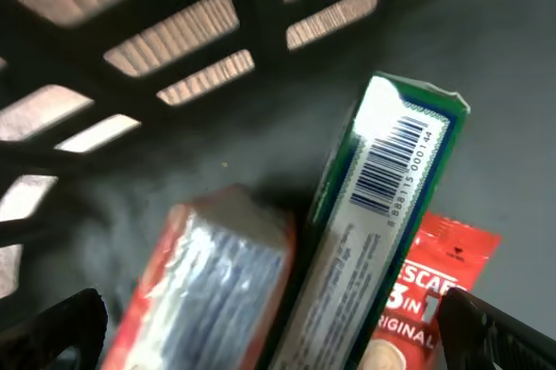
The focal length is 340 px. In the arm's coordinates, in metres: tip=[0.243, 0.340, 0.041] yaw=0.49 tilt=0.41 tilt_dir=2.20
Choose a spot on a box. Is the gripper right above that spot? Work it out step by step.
Box: at (335, 280)
Spot straight below the gripper: (270, 306)
Gap right in the picture ~ 0.016 m
Gap up in the picture ~ 0.012 m
Picture right, in the arm's axes = (cos(yaw), sin(yaw)) = (cos(0.49), sin(0.49)) = (0.882, 0.471)
Picture up, in the arm's axes = (-sin(yaw), cos(yaw)) = (-0.471, 0.882)
Move = gap right * picture right + gap up * picture up = 0.016 * (0.882, 0.471) + 0.012 * (-0.471, 0.882) = (0.008, 0.018) m
Goal = tip + move = (0.243, 0.340) + (0.008, 0.018) = (0.251, 0.358) m
Length of the move = sqrt(0.008**2 + 0.018**2) = 0.01970 m
Lined up (within 0.02 m)? 0.01970 < 0.02, so yes
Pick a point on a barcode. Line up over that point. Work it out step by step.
Barcode: at (388, 165)
Spot straight below the gripper: (270, 306)
Gap right in the picture ~ 0.028 m
Gap up in the picture ~ 0.040 m
Picture right, in the arm's axes = (cos(yaw), sin(yaw)) = (cos(0.49), sin(0.49)) = (0.882, 0.471)
Picture up, in the arm's axes = (-sin(yaw), cos(yaw)) = (-0.471, 0.882)
Move = gap right * picture right + gap up * picture up = 0.028 * (0.882, 0.471) + 0.040 * (-0.471, 0.882) = (0.006, 0.048) m
Goal = tip + move = (0.243, 0.340) + (0.006, 0.048) = (0.249, 0.388) m
Length of the move = sqrt(0.006**2 + 0.048**2) = 0.048 m
Lined up already (within 0.02 m)? 0.048 >= 0.02, so no
